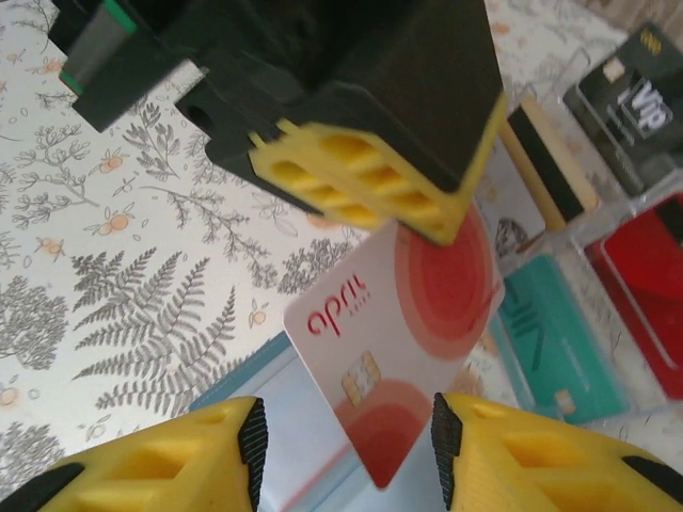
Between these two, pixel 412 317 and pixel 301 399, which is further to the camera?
pixel 301 399

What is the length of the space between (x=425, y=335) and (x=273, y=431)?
13.4cm

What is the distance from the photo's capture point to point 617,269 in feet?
0.707

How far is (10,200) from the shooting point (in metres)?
0.296

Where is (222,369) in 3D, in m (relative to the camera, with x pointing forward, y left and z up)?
(0.242, 0.071, -0.066)

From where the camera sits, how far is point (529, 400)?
0.758ft

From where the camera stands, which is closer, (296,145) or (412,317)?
(296,145)

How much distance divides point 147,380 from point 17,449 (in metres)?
0.070

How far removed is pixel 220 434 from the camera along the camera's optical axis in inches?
2.81

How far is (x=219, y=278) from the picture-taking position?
10.67 inches

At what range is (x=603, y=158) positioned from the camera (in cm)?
23.8

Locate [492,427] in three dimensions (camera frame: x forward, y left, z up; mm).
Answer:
(73, -26, -30)

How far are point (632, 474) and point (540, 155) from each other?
0.733ft

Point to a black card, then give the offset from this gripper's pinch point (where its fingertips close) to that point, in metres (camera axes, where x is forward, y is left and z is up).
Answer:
[630, 96], offset (0.138, -0.159, 0.125)

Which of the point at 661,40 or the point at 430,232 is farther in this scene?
the point at 661,40

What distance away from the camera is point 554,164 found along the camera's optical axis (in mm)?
240

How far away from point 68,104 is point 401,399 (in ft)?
1.247

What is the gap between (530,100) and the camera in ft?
0.848
